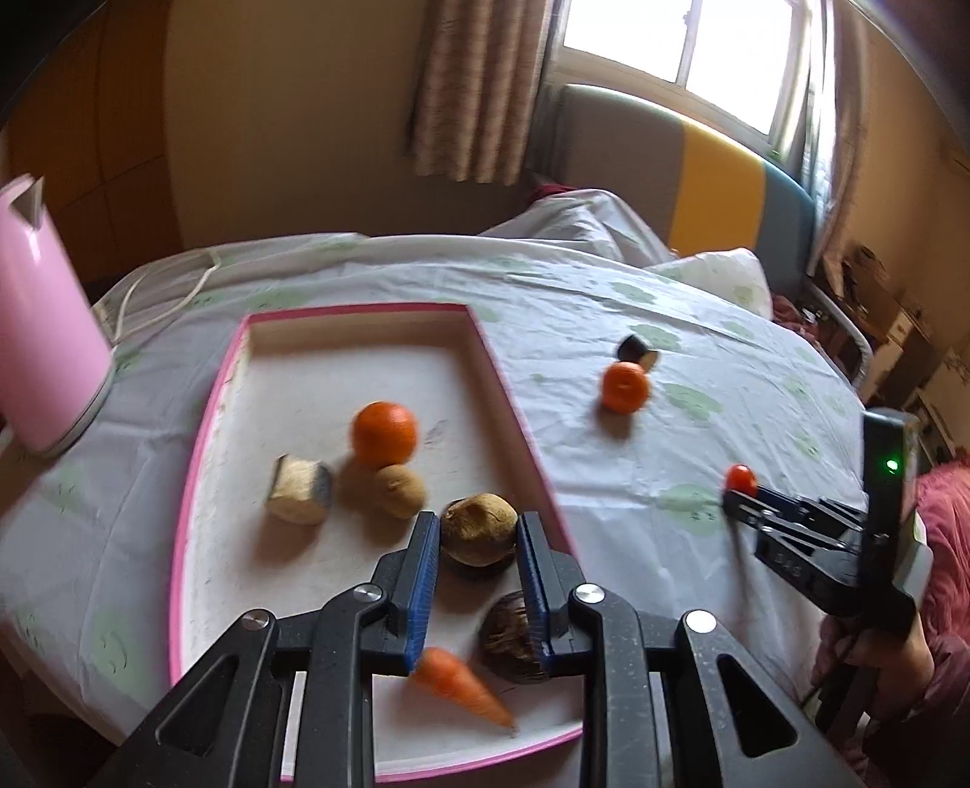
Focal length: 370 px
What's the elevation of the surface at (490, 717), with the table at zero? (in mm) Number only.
16
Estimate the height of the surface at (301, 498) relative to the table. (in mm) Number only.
35
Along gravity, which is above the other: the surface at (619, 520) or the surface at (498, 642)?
surface at (498, 642)
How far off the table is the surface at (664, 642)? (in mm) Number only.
118
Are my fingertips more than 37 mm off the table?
yes
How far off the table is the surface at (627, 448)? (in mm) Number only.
0
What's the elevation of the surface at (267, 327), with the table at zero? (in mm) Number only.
22
